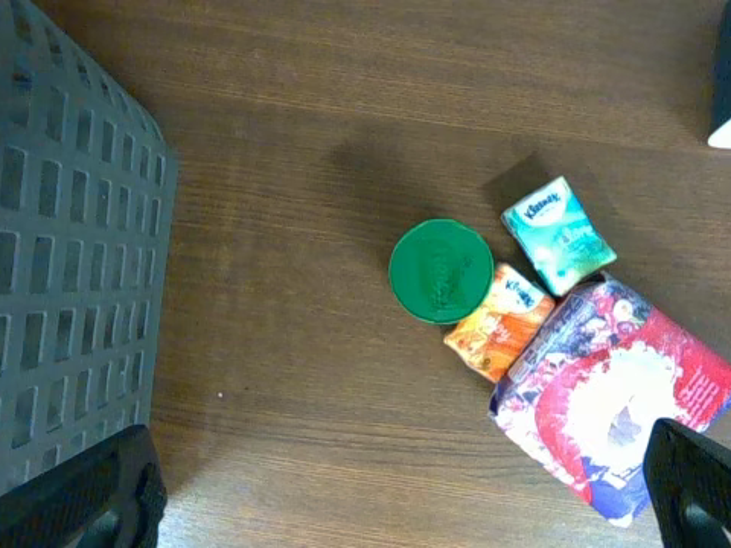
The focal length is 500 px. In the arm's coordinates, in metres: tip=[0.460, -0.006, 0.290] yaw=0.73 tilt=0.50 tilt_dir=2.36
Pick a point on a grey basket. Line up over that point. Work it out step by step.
Grey basket: at (46, 166)
Where the gripper would land: (416, 336)
Gap right in the picture: about -0.179 m
Gap up in the picture: about 0.092 m
Picture right, in the arm's axes = (cos(yaw), sin(yaw)) = (cos(0.73), sin(0.73)) = (0.745, 0.667)
Picture up, in the arm's axes = (-sin(yaw), cos(yaw)) = (-0.667, 0.745)
Move = gap right * picture right + gap up * picture up = -0.179 * (0.745, 0.667) + 0.092 * (-0.667, 0.745) = (-0.195, -0.051) m
Target = tip + move = (0.460, -0.006) + (-0.195, -0.051) = (0.265, -0.057) m
Length of the move = sqrt((-0.195)^2 + (-0.051)^2) = 0.202 m
Lined up to begin with (within 0.02 m)? 0.202 >= 0.02, so no
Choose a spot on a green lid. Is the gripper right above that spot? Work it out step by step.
Green lid: at (442, 267)
Where the gripper would land: (416, 336)
Gap right in the picture: about 0.017 m
Gap up in the picture: about 0.049 m
Picture right, in the arm's axes = (cos(yaw), sin(yaw)) = (cos(0.73), sin(0.73)) = (0.745, 0.667)
Picture up, in the arm's axes = (-sin(yaw), cos(yaw)) = (-0.667, 0.745)
Move = gap right * picture right + gap up * picture up = 0.017 * (0.745, 0.667) + 0.049 * (-0.667, 0.745) = (-0.020, 0.048) m
Target = tip + move = (0.460, -0.006) + (-0.020, 0.048) = (0.440, 0.042) m
Length of the move = sqrt((-0.020)^2 + 0.048^2) = 0.052 m
Lined up (within 0.02 m)? 0.052 >= 0.02, so no
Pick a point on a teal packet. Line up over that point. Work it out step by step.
Teal packet: at (547, 223)
Where the gripper would land: (416, 336)
Gap right in the picture: about 0.095 m
Gap up in the picture: about 0.085 m
Picture right, in the arm's axes = (cos(yaw), sin(yaw)) = (cos(0.73), sin(0.73)) = (0.745, 0.667)
Picture up, in the arm's axes = (-sin(yaw), cos(yaw)) = (-0.667, 0.745)
Move = gap right * picture right + gap up * picture up = 0.095 * (0.745, 0.667) + 0.085 * (-0.667, 0.745) = (0.014, 0.127) m
Target = tip + move = (0.460, -0.006) + (0.014, 0.127) = (0.474, 0.121) m
Length of the move = sqrt(0.014^2 + 0.127^2) = 0.128 m
Lined up to begin with (within 0.02 m)? 0.128 >= 0.02, so no
